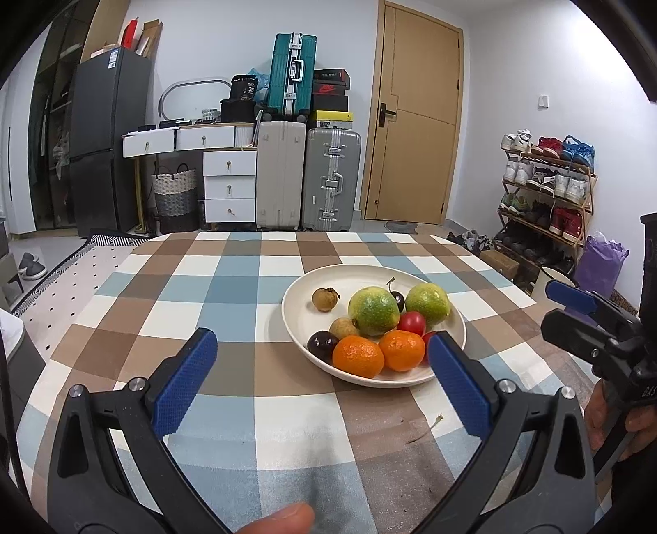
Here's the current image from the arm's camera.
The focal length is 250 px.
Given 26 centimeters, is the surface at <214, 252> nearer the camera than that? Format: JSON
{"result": false}

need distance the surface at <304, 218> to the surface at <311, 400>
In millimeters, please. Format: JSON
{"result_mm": 1675}

